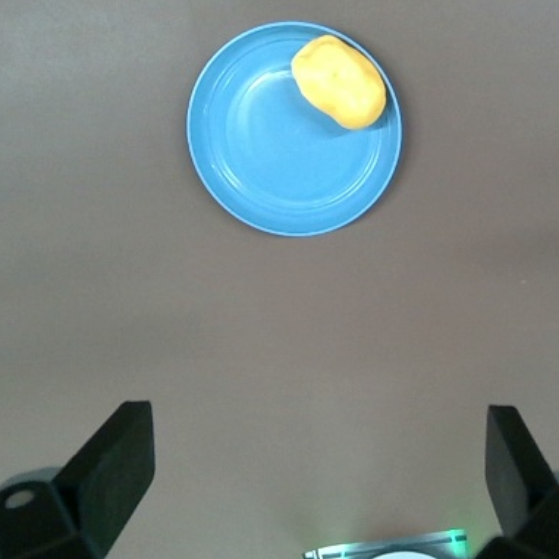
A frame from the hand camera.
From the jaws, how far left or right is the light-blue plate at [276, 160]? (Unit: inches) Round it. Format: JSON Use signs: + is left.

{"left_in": 3}

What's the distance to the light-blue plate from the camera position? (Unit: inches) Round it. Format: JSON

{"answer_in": 22}

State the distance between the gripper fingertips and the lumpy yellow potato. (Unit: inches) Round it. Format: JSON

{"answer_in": 14}

